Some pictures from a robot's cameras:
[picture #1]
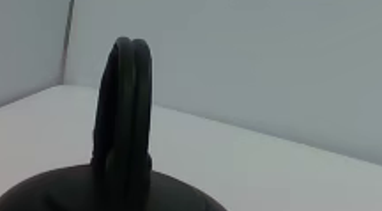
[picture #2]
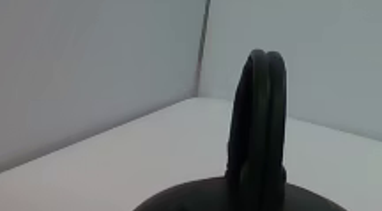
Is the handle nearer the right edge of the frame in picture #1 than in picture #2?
No.

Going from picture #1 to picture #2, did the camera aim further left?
Yes.

